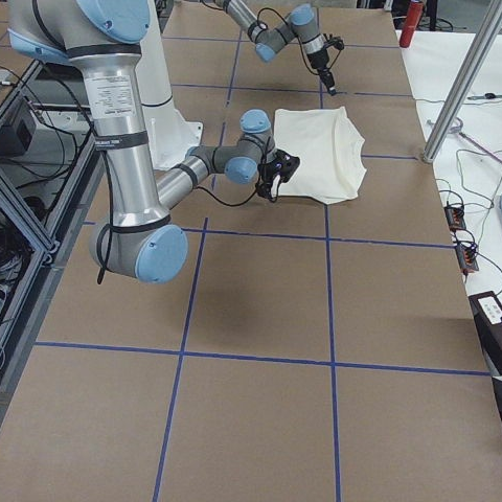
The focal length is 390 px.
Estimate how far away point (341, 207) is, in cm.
131.8
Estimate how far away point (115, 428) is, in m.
0.92
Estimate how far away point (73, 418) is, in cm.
93.2
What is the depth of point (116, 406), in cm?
94.9
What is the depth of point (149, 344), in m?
1.04
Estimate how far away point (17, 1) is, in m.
0.62
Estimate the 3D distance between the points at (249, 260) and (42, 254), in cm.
143.3
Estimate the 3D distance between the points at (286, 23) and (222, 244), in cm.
88.0
